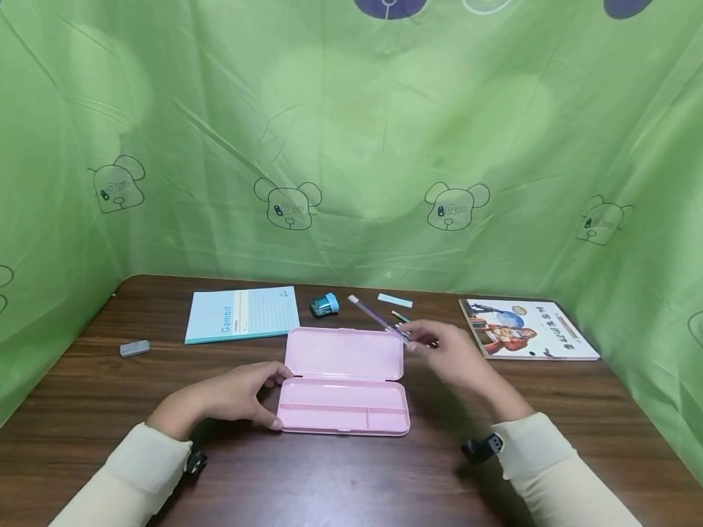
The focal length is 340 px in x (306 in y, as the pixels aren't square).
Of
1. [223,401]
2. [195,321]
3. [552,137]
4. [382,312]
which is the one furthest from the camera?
[382,312]

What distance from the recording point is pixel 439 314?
740 millimetres

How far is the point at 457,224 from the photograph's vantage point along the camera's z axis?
687mm

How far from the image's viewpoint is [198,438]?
480mm

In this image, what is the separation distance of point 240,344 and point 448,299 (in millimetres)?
463

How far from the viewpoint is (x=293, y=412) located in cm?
51.2

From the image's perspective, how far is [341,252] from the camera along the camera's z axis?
2.320ft

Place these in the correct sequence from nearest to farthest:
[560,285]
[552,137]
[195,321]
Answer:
[552,137], [195,321], [560,285]

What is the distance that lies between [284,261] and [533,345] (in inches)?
21.09

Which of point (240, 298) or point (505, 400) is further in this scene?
point (240, 298)

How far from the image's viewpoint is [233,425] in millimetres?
497

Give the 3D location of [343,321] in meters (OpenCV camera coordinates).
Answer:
(-0.017, 0.130, 0.686)

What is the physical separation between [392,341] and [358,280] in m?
0.21

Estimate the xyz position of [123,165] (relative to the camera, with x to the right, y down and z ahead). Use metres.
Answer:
(-0.400, -0.191, 0.587)

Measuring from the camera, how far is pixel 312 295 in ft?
2.44

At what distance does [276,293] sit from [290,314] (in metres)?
0.07

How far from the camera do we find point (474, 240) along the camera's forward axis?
712 millimetres

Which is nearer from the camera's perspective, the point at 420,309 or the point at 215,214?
the point at 215,214

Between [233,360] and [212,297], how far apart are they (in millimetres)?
180

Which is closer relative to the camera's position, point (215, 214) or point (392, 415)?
point (392, 415)

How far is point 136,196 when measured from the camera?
0.63 meters

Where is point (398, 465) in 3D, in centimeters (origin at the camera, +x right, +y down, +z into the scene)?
(6.6, 31.4, 48.1)

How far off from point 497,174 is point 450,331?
340mm
